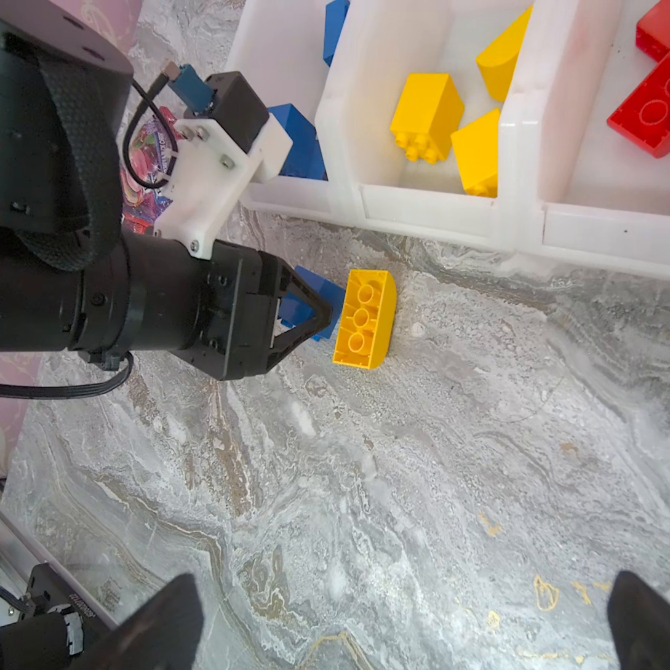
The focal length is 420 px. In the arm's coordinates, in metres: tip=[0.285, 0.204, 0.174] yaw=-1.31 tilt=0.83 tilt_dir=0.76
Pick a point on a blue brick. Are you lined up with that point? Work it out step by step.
Blue brick: pixel (301, 311)
Going straight down, the gripper lands at: (533, 523)
Offset right in the image ≈ -0.145 m
Offset up in the image ≈ 0.129 m
Image right, in the arm's axes = (cos(yaw), sin(yaw)) = (cos(-1.31), sin(-1.31)) = (0.258, -0.966)
Image up, in the arm's axes = (-sin(yaw), cos(yaw)) = (0.966, 0.258)
Move = offset right × image right + offset up × image up = -0.145 × (0.258, -0.966) + 0.129 × (0.966, 0.258) = (0.087, 0.173) m
Goal = tip + move = (0.285, 0.204) + (0.087, 0.173) = (0.372, 0.377) m
Distance to move = √(0.087² + 0.173²) = 0.194 m
Lined up (within 0.02 m)? 0.194 ≥ 0.02, so no
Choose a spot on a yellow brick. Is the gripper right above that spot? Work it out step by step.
Yellow brick: pixel (427, 116)
Going straight down, the gripper lands at: (533, 523)
Offset right in the image ≈ -0.042 m
Offset up in the image ≈ 0.237 m
Image right, in the arm's axes = (cos(yaw), sin(yaw)) = (cos(-1.31), sin(-1.31)) = (0.258, -0.966)
Image up, in the arm's axes = (-sin(yaw), cos(yaw)) = (0.966, 0.258)
Move = offset right × image right + offset up × image up = -0.042 × (0.258, -0.966) + 0.237 × (0.966, 0.258) = (0.218, 0.102) m
Goal = tip + move = (0.285, 0.204) + (0.218, 0.102) = (0.503, 0.306) m
Distance to move = √(0.218² + 0.102²) = 0.241 m
Lined up (within 0.02 m)? 0.241 ≥ 0.02, so no
